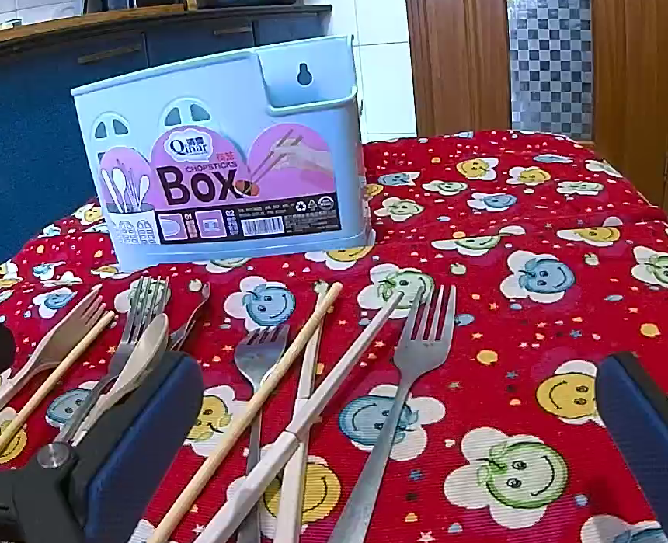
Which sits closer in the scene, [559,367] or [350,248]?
[559,367]

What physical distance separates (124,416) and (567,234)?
0.821 feet

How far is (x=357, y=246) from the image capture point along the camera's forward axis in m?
0.280

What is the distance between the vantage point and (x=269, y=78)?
303 mm

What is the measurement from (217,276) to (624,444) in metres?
0.231

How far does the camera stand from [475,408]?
0.545 feet

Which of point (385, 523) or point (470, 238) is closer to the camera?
point (385, 523)

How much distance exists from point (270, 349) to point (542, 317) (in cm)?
12.5

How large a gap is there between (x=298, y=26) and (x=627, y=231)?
125.8 centimetres

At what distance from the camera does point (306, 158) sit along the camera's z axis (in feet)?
0.877

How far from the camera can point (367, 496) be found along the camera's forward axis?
5.63 inches

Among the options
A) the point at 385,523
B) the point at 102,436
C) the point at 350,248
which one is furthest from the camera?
the point at 350,248

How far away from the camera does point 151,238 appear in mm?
306

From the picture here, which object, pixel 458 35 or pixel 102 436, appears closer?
pixel 102 436

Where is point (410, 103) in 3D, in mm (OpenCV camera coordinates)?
(236, -529, 1427)

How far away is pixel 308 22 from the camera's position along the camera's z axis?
1311 millimetres

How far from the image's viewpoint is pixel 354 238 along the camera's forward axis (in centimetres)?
29.4

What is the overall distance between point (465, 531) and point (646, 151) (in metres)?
1.428

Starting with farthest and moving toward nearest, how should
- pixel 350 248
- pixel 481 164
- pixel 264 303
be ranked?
pixel 481 164, pixel 350 248, pixel 264 303

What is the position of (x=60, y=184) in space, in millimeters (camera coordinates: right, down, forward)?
(-453, -128, 683)

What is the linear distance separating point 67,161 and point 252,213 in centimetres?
58.0

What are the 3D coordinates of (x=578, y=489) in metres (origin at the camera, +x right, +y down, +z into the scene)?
(0.073, 0.071, 0.124)

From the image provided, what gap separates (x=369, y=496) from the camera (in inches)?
5.62
